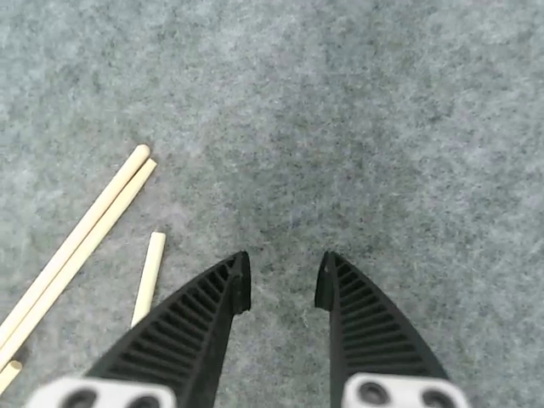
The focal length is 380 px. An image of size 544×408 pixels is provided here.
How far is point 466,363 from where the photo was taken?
0.136m

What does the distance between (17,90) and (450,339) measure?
20.7 cm

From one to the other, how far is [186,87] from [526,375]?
0.166 m

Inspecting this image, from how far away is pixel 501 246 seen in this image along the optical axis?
0.455 ft

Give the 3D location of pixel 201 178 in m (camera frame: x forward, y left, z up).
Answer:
(0.157, 0.027, 0.009)

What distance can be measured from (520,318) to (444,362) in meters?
0.030

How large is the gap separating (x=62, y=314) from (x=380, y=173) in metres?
0.141

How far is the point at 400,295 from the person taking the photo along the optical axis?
0.141 metres

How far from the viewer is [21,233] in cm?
16.7

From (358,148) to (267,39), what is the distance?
0.059m

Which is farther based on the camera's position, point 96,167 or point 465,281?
point 96,167

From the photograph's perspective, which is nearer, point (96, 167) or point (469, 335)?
point (469, 335)

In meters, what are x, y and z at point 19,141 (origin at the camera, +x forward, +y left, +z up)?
(0.172, 0.110, 0.026)

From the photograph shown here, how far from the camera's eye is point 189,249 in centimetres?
15.5

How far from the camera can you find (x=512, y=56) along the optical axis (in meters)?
0.144

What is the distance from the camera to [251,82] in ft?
0.519

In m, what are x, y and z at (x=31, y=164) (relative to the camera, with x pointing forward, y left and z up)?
(0.170, 0.104, 0.015)

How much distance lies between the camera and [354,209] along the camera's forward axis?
14.7 centimetres

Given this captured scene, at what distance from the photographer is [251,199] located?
0.153 m
